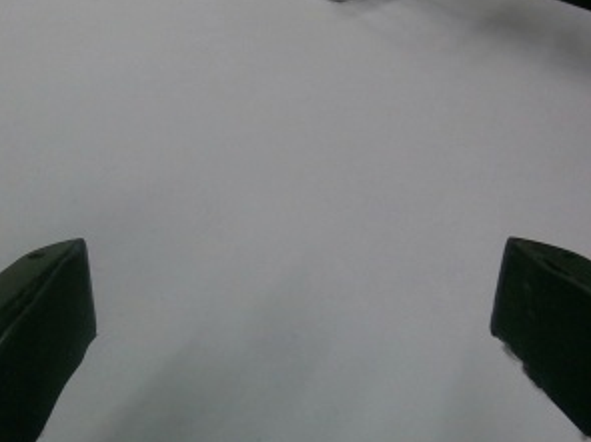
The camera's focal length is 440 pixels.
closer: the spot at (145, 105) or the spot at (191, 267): spot at (191, 267)
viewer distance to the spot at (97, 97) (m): 0.225
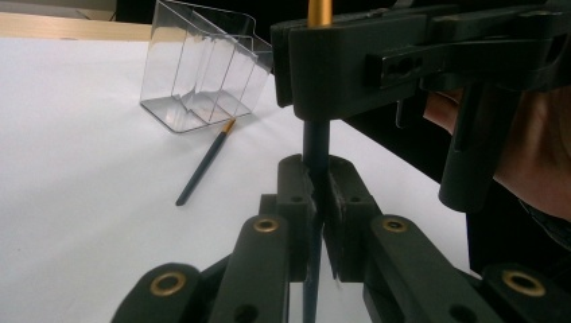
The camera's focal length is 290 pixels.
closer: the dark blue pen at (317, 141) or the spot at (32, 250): dark blue pen at (317, 141)
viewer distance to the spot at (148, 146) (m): 0.251
